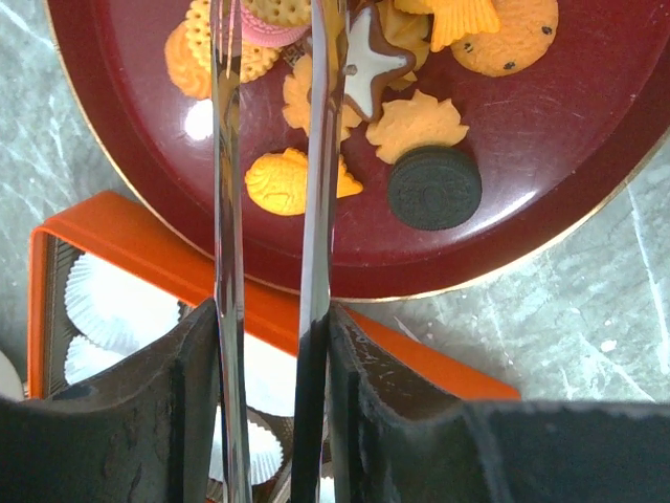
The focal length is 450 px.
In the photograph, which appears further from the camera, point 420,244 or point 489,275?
point 420,244

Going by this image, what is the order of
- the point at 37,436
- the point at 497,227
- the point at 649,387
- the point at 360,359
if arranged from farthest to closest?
the point at 649,387 → the point at 497,227 → the point at 360,359 → the point at 37,436

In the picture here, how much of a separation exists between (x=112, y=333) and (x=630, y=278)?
0.340m

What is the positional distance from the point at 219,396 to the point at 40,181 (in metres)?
0.274

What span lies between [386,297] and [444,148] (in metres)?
0.084

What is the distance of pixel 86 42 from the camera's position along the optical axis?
0.241m

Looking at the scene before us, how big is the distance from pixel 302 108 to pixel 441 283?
0.378 feet

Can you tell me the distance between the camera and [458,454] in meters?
0.038

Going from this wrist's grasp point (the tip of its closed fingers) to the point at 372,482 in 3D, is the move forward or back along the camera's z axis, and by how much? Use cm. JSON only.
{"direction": "back", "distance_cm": 8.4}

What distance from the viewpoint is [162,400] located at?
7.5 centimetres

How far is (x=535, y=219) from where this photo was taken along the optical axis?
0.757 ft

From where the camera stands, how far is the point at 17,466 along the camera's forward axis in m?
0.040

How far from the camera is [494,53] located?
0.203 m

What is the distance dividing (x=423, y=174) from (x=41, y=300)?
10.35 inches

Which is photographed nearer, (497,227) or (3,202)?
(497,227)

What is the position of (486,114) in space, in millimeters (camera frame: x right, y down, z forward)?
(72, -65, 222)

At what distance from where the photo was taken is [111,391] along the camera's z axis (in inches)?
2.82

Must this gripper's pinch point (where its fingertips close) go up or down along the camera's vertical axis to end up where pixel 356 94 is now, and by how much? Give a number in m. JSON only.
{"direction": "up", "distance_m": 0.089}

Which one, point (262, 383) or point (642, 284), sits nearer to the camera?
point (642, 284)

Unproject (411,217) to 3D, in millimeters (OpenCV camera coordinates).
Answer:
(39, -17, 237)

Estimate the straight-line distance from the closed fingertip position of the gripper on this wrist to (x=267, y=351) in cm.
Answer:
17.9

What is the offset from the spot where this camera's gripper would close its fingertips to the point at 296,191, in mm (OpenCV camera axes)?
(-1, -51, 96)

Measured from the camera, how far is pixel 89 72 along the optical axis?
0.245m

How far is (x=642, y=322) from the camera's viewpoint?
25.4 centimetres

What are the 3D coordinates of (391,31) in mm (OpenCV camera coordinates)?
(24, -95, 199)

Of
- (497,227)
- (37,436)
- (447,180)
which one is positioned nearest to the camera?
(37,436)
